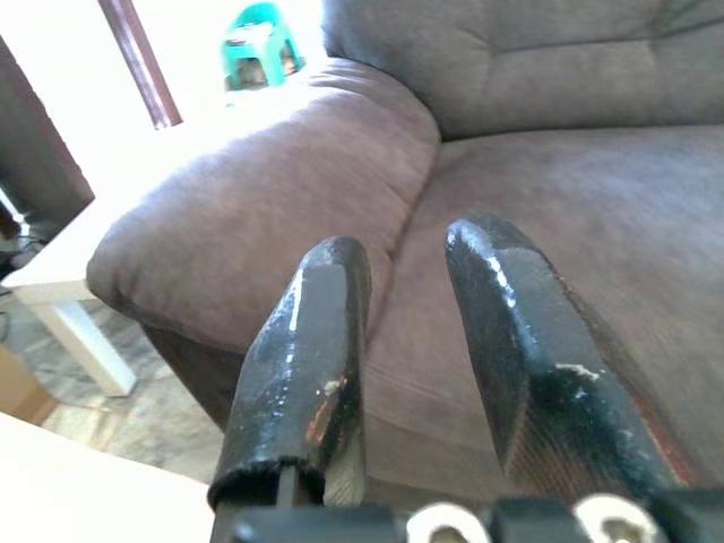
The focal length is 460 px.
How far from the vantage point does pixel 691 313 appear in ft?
1.245

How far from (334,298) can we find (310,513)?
28 millimetres

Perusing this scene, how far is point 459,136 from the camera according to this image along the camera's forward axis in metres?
0.756

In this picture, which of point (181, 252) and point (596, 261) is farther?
point (596, 261)

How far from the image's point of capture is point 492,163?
2.070 ft

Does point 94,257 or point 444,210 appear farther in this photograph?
point 444,210

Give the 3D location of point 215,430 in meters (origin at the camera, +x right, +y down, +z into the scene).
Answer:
(-0.285, 0.331, 0.888)

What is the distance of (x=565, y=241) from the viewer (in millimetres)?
458

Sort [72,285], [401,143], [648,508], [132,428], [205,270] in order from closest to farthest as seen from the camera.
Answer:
[648,508] < [205,270] < [401,143] < [72,285] < [132,428]

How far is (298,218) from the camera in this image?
1.331 feet

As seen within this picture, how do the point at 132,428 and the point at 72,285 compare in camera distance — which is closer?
the point at 72,285

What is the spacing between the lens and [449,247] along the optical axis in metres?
0.098

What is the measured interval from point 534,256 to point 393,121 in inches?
23.58

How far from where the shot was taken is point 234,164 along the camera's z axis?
0.441 m

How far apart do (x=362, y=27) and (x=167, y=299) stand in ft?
1.856

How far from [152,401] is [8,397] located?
0.269 meters

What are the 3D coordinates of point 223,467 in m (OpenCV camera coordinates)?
(-0.019, 0.028, 0.062)

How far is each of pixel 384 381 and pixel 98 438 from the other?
79.0 cm

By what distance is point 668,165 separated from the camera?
0.539m

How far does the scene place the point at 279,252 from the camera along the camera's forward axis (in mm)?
379

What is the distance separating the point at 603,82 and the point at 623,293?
0.416 m

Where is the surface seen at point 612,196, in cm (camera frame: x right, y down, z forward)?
(28.0, -7.4, 50.1)

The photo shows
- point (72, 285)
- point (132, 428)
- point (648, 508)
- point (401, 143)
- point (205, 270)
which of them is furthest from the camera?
point (132, 428)
